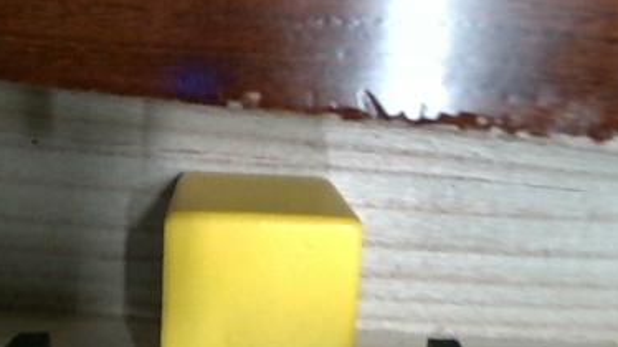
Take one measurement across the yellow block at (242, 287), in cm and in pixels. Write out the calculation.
Actual size ≈ 5.0 cm
Edge pixels: (164, 285), (358, 292)
Size in pixels = √((358 − 164)² + (292 − 285)²) = 194 px
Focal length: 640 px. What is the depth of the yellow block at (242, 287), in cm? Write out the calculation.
Depth = focal length × actual size / size in pixels = 640 × 5.0 / 194 = 16.5 cm
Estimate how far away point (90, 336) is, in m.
0.195
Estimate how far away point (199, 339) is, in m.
0.164
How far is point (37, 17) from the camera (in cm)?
11.2
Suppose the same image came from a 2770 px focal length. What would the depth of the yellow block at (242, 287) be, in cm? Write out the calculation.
Depth = focal length × actual size / size in pixels = 2770 × 5.0 / 194 = 71.4 cm
